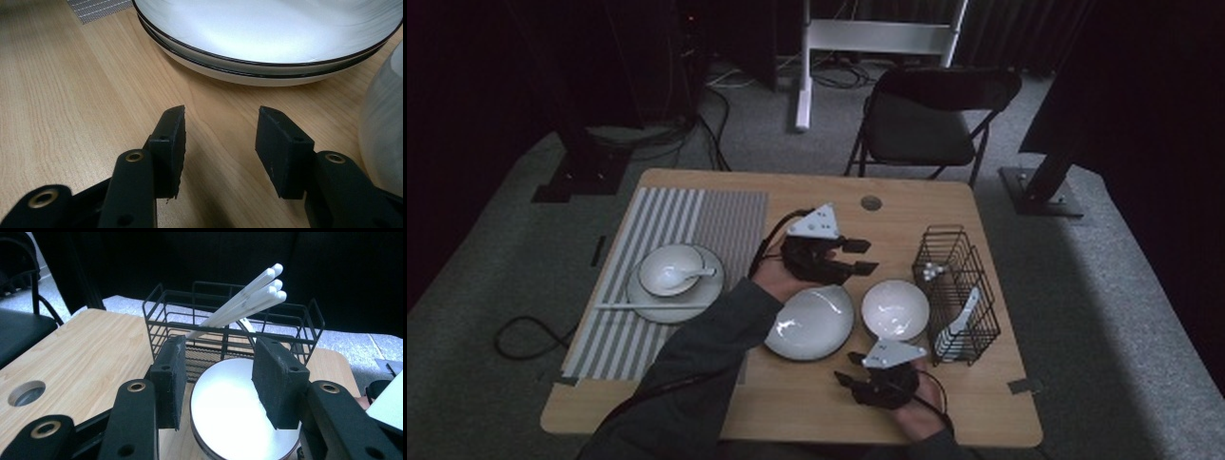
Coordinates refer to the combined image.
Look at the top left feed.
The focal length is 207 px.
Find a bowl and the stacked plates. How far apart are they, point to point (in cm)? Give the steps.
Bowl: at (384, 124), depth ~ 6.8 cm
Stacked plates: at (266, 43), depth ~ 15.2 cm
Gap across the image ~ 5.7 cm
Depth gap = 15.2 - 6.8 = 8.4 cm
Straight-line distance = sqrt(gap across the image**2 + depth gap**2) = sqrt(5.7**2 + 8.4**2) = 10.2 cm
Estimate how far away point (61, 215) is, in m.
0.05
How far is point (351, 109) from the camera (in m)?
0.13
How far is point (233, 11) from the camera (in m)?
0.18
